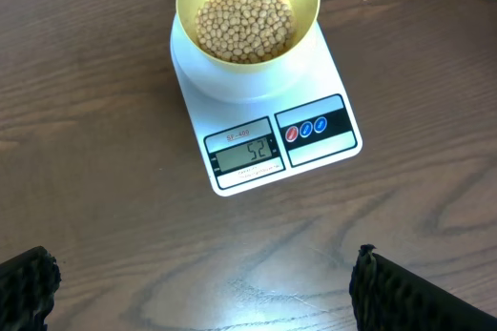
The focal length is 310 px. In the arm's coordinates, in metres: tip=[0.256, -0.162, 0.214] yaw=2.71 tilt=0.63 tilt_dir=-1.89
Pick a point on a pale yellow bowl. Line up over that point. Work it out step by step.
Pale yellow bowl: pixel (303, 3)
Spot straight below the gripper: (224, 232)
Offset right in the image ≈ 0.073 m
Offset up in the image ≈ 0.202 m
Image right, in the arm's axes = (cos(yaw), sin(yaw)) = (cos(2.71), sin(2.71)) = (-0.908, 0.418)
Image up, in the arm's axes = (-sin(yaw), cos(yaw)) = (-0.418, -0.908)
Move = offset right * image right + offset up * image up = 0.073 * (-0.908, 0.418) + 0.202 * (-0.418, -0.908) = (-0.151, -0.153) m
Goal = tip + move = (0.256, -0.162) + (-0.151, -0.153) = (0.105, -0.315) m
Distance to move = sqrt((-0.151)^2 + (-0.153)^2) = 0.215 m
Lined up before moving (within 0.02 m)? 0.215 >= 0.02, so no
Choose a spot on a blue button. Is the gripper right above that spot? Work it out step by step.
Blue button: pixel (320, 122)
Spot straight below the gripper: (224, 232)
Offset right in the image ≈ 0.094 m
Offset up in the image ≈ 0.106 m
Image right, in the arm's axes = (cos(yaw), sin(yaw)) = (cos(2.71), sin(2.71)) = (-0.908, 0.418)
Image up, in the arm's axes = (-sin(yaw), cos(yaw)) = (-0.418, -0.908)
Move = offset right * image right + offset up * image up = 0.094 * (-0.908, 0.418) + 0.106 * (-0.418, -0.908) = (-0.130, -0.057) m
Goal = tip + move = (0.256, -0.162) + (-0.130, -0.057) = (0.126, -0.219) m
Distance to move = sqrt((-0.130)^2 + (-0.057)^2) = 0.142 m
Lined up (within 0.02 m)? 0.142 >= 0.02, so no
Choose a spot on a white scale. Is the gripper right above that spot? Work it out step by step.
White scale: pixel (276, 127)
Spot straight below the gripper: (224, 232)
Offset right in the image ≈ 0.051 m
Offset up in the image ≈ 0.102 m
Image right, in the arm's axes = (cos(yaw), sin(yaw)) = (cos(2.71), sin(2.71)) = (-0.908, 0.418)
Image up, in the arm's axes = (-sin(yaw), cos(yaw)) = (-0.418, -0.908)
Move = offset right * image right + offset up * image up = 0.051 * (-0.908, 0.418) + 0.102 * (-0.418, -0.908) = (-0.089, -0.071) m
Goal = tip + move = (0.256, -0.162) + (-0.089, -0.071) = (0.167, -0.233) m
Distance to move = sqrt((-0.089)^2 + (-0.071)^2) = 0.114 m
Lined up (within 0.02 m)? 0.114 >= 0.02, so no
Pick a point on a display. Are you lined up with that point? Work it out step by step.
Display: pixel (250, 152)
Spot straight below the gripper: (224, 232)
Offset right in the image ≈ 0.026 m
Offset up in the image ≈ 0.078 m
Image right, in the arm's axes = (cos(yaw), sin(yaw)) = (cos(2.71), sin(2.71)) = (-0.908, 0.418)
Image up, in the arm's axes = (-sin(yaw), cos(yaw)) = (-0.418, -0.908)
Move = offset right * image right + offset up * image up = 0.026 * (-0.908, 0.418) + 0.078 * (-0.418, -0.908) = (-0.056, -0.060) m
Goal = tip + move = (0.256, -0.162) + (-0.056, -0.060) = (0.200, -0.222) m
Distance to move = sqrt((-0.056)^2 + (-0.060)^2) = 0.082 m
Lined up (within 0.02 m)? 0.082 >= 0.02, so no
